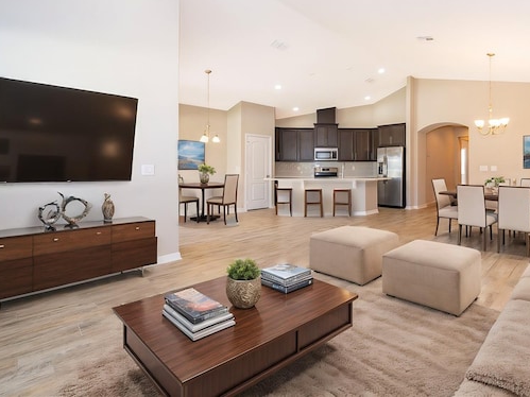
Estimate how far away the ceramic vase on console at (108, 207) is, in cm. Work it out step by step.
Edge pixels: (108, 193), (107, 222)
Real size ≈ 31.6 cm
Apparent size = √((108 - 107)² + (222 - 193)²) = 29 px
Focal length ≈ 320 px
Distance from the camera = focal length × real size / apparent size = 320 × 31.6 / 29 = 348.7 cm
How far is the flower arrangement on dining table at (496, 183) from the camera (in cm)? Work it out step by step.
Edge pixels: (483, 184), (505, 184)
Real size ≈ 37.6 cm
Apparent size = 505 - 483 = 22 px
Distance from the camera = focal length × real size / apparent size = 320 × 37.6 / 22 = 546.9 cm
